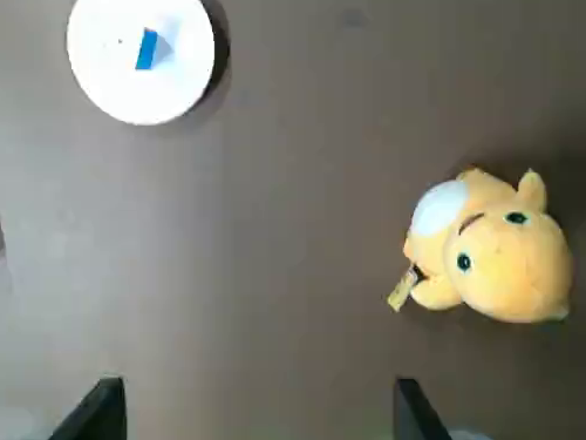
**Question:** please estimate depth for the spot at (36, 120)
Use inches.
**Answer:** 23.5 in

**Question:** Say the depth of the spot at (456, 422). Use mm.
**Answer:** 674 mm

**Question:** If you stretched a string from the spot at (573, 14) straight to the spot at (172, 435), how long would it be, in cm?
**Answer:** 79.7 cm

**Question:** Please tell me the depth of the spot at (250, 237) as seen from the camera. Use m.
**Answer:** 0.620 m

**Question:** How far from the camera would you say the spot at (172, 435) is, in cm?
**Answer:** 70.1 cm

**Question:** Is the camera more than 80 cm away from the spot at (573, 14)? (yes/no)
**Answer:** no

